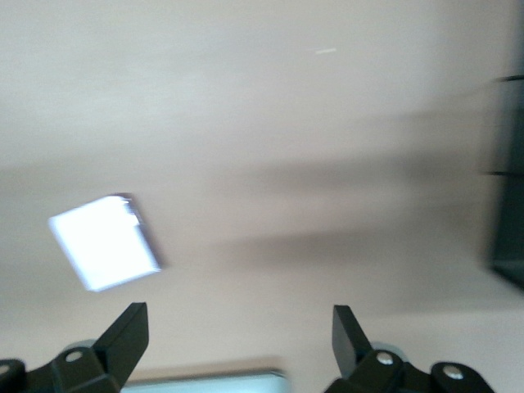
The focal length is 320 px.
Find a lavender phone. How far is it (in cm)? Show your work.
Position in the image: (105, 241)
Endpoints: (88, 202), (122, 283)
Apparent span = √((122 - 88)² + (283 - 202)²) = 88 px
Real span ≈ 9.1 cm
Depth = focal length × real span / apparent span = 320 × 9.1 / 88 = 33.1 cm
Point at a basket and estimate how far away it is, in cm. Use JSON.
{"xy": [508, 205], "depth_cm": 31.1}
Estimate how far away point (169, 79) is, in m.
0.291
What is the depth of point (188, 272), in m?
0.335
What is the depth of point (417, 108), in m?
0.302
